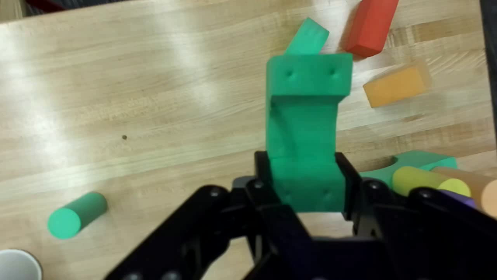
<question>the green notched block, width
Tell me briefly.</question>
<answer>A gripper closing on the green notched block needs an opening of about 1.5 inches.</answer>
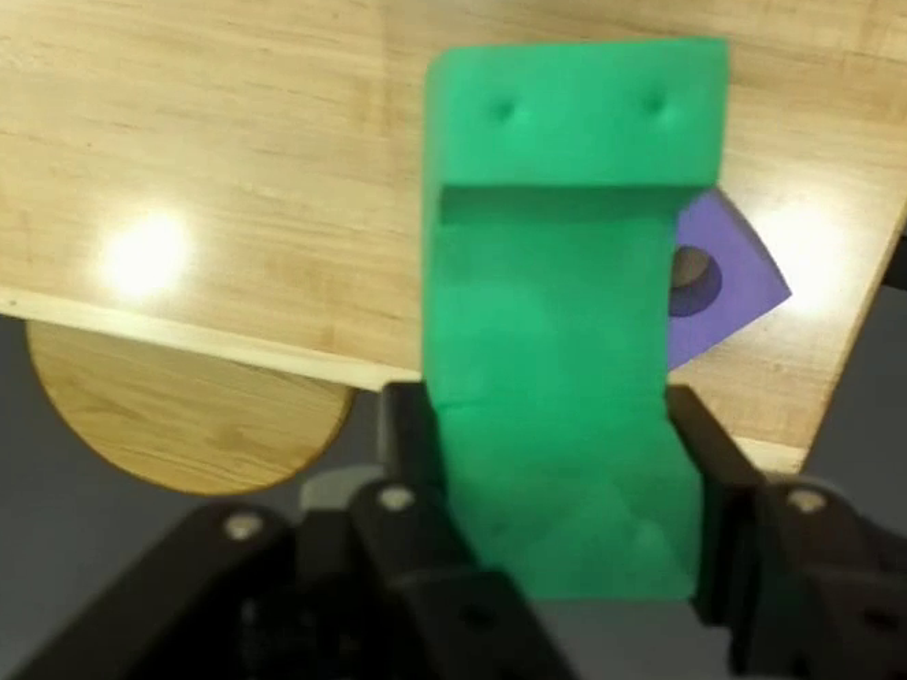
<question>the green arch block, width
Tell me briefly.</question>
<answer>A gripper closing on the green arch block needs an opening of about 1.5 inches.</answer>
